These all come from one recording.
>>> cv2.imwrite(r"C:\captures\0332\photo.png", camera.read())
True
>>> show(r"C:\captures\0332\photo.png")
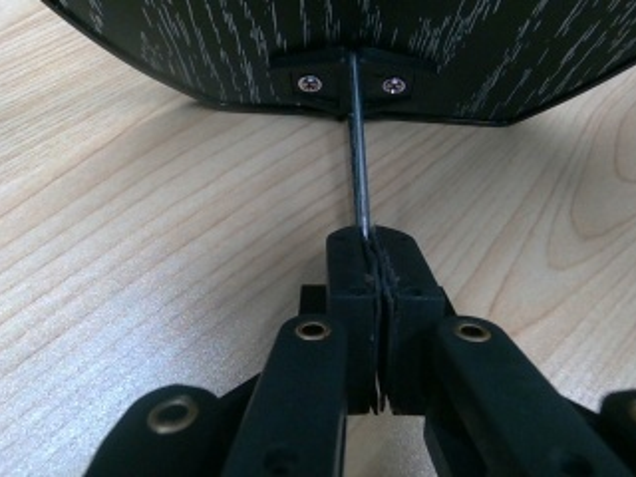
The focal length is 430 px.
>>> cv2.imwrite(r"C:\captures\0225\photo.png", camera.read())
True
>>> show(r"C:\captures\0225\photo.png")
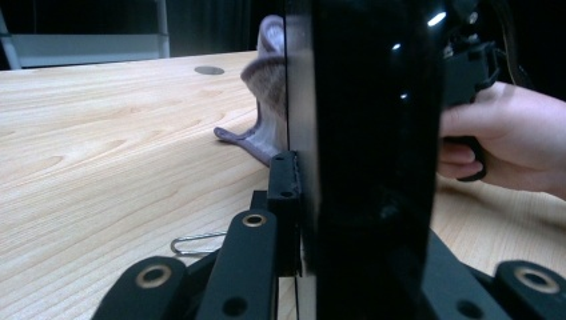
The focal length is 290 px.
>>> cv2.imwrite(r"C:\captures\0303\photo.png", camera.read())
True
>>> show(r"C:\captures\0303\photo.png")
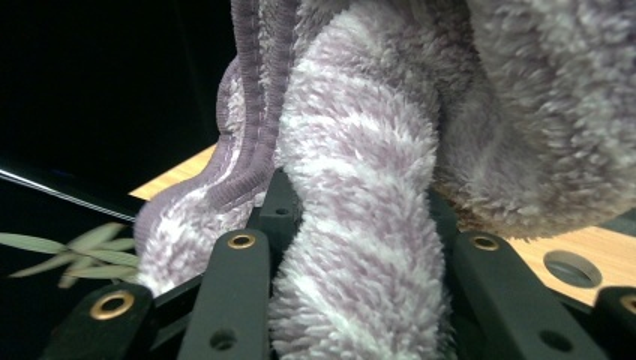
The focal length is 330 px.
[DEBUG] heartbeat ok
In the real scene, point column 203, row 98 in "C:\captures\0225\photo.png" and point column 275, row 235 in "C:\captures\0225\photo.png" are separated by 34 cm, point to point.
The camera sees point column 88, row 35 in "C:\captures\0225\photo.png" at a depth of 149 cm.
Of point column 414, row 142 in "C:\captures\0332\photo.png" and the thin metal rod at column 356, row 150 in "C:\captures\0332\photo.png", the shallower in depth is the thin metal rod at column 356, row 150 in "C:\captures\0332\photo.png".
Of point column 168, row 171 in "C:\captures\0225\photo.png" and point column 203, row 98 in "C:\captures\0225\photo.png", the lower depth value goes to point column 168, row 171 in "C:\captures\0225\photo.png".
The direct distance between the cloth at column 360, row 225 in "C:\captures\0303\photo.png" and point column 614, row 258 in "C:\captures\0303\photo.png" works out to 41 cm.
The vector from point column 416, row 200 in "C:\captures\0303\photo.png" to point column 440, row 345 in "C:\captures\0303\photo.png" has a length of 3 cm.
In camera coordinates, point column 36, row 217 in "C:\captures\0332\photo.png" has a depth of 12 cm.
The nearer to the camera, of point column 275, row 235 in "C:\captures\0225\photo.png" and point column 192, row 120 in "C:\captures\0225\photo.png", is point column 275, row 235 in "C:\captures\0225\photo.png".
